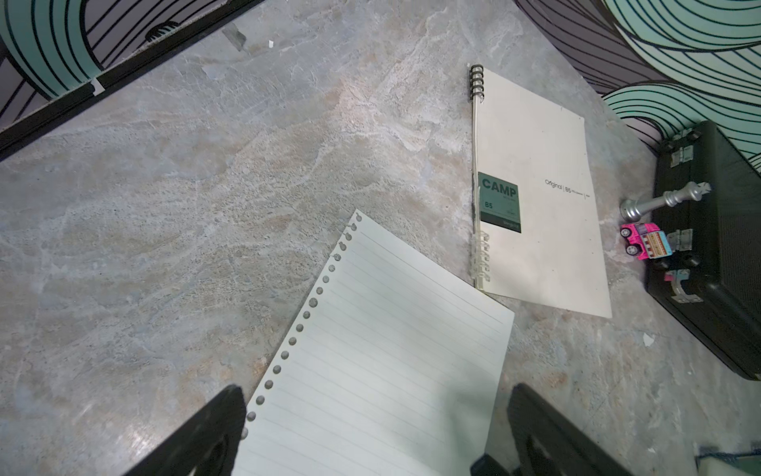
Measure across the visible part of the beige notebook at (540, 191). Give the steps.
Physical size ≈ 26.1 cm
Endpoints: (539, 96), (542, 303)
Apparent size = √((542 − 539)² + (303 − 96)²) = 207 px
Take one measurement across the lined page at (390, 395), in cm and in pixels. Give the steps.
Physical size ≈ 18.1 cm
Endpoints: (285, 337), (484, 447)
Apparent size = √((484 − 285)² + (447 − 337)²) = 227 px
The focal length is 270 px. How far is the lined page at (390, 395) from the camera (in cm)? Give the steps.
Distance = focal length × physical size / apparent size = 270 × 18.1 / 227 = 21.5 cm
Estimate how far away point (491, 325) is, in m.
0.248
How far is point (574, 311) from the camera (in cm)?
29.0
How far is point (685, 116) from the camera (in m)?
0.422
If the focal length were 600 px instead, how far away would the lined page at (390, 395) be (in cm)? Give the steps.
Distance = focal length × physical size / apparent size = 600 × 18.1 / 227 = 47.8 cm
